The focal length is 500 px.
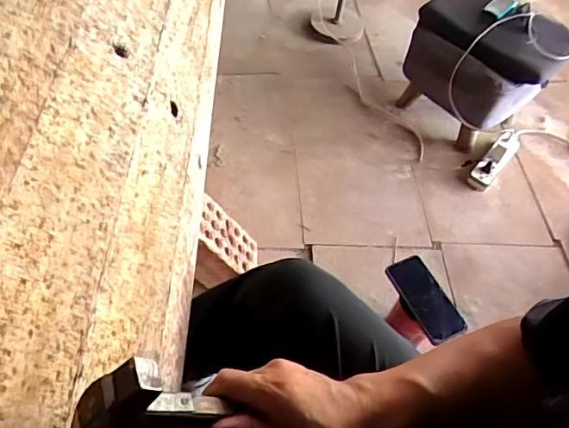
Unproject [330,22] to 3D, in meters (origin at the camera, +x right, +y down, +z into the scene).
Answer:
(0.146, -0.609, 1.602)

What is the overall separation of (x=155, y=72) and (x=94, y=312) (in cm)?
28.5

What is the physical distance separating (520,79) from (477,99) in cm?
10.2

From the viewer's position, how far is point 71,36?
0.461 metres

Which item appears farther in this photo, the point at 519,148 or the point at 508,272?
the point at 519,148

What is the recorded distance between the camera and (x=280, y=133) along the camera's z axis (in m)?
1.329

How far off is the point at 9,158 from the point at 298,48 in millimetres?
1264

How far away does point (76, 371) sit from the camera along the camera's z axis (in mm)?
345

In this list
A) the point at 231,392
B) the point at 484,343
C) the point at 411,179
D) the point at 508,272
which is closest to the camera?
the point at 231,392

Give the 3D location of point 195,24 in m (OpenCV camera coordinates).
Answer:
(-0.121, -0.257, 0.686)

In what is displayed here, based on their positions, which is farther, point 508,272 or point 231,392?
point 508,272

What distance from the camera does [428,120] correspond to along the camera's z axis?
4.535 ft

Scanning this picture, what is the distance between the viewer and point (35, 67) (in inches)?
16.43

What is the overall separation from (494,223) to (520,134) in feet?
0.977

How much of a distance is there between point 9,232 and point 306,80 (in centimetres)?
120.3

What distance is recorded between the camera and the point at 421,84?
136.7 cm

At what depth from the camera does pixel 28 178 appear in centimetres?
36.9

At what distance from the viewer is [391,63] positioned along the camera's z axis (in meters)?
1.499

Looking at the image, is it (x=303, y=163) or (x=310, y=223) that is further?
(x=303, y=163)

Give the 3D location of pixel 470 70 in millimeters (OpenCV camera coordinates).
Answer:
(436, -337, 1185)

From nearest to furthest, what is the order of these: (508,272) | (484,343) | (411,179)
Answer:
(484,343), (508,272), (411,179)

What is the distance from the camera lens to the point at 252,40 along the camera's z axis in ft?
5.081

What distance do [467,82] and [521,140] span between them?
0.274 meters
